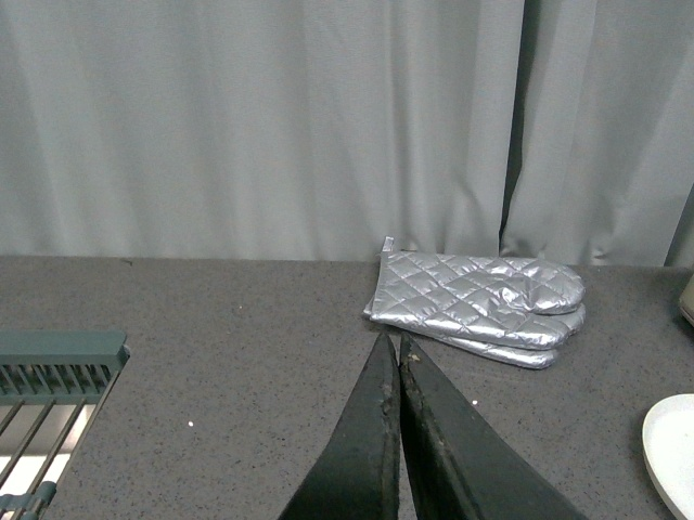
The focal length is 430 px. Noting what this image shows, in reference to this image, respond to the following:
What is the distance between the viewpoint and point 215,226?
624 millimetres

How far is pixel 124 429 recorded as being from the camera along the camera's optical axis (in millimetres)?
399

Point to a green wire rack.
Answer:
(50,401)

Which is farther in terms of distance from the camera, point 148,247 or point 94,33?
point 148,247

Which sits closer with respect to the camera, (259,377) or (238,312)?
(259,377)

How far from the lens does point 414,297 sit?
519 mm

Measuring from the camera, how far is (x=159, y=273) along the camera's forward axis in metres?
0.611

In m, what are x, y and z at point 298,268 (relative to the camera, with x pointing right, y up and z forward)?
(-0.069, -0.003, 0.626)

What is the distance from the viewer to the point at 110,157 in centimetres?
57.1

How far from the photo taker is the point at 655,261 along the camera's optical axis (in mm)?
644

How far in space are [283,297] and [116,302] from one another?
21.4 cm

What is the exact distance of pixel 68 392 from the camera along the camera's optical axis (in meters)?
0.443

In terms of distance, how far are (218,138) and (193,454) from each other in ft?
1.234

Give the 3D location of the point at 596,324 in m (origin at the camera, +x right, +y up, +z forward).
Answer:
(0.313, -0.073, 0.538)

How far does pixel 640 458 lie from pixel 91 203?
713 millimetres

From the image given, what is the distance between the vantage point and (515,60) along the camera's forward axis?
1.606ft

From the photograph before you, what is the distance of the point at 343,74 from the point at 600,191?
390 mm

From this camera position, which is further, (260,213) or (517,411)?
(260,213)
